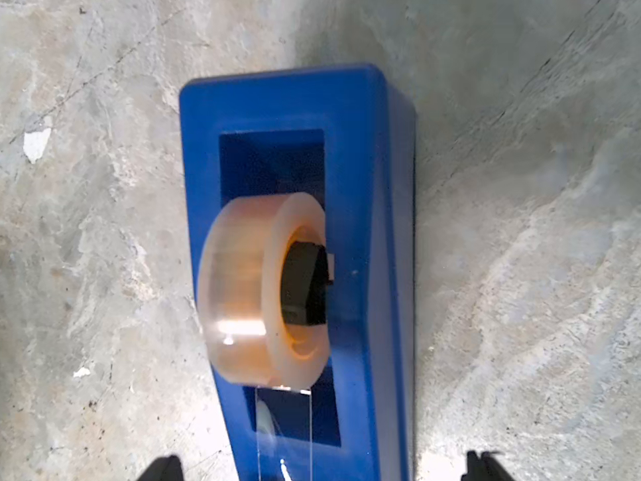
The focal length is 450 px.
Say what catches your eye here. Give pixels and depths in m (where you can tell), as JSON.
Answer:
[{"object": "clear tape roll", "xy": [250, 288]}, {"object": "tiny white chip", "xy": [36, 145], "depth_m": 0.224}]

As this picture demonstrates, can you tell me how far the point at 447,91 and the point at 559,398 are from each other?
0.114 m

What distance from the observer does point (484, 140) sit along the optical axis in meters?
0.167

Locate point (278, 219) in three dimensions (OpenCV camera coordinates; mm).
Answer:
(-10, -5, 107)

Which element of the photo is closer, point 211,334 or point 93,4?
point 211,334

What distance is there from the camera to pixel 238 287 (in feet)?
0.335

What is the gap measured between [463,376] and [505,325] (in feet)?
0.081

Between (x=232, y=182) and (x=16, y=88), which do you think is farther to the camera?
(x=16, y=88)

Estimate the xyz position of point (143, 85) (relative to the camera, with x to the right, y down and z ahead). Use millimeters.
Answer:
(-82, -67, 203)

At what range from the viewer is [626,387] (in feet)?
0.530

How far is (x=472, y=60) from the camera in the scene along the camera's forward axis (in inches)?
6.50

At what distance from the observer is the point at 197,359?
21.1 cm

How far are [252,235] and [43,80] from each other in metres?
0.182

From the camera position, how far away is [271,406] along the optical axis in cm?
13.3

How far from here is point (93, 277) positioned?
0.222 meters

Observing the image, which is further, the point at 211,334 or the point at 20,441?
the point at 20,441

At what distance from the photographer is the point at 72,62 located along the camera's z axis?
212 mm

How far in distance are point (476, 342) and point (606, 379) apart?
0.146 ft
